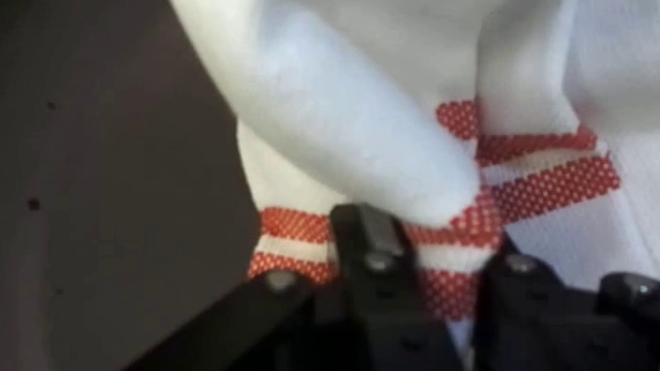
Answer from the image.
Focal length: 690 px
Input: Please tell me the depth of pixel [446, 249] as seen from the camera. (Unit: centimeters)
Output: Approximately 13.6 cm.
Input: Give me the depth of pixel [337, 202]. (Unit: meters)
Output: Approximately 0.154 m.
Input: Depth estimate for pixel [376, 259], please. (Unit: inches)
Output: Approximately 5.2 in.
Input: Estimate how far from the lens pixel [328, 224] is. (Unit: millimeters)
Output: Approximately 150 mm.
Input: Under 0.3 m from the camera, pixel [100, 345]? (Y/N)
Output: Y.
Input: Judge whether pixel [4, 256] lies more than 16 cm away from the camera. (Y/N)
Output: Y.
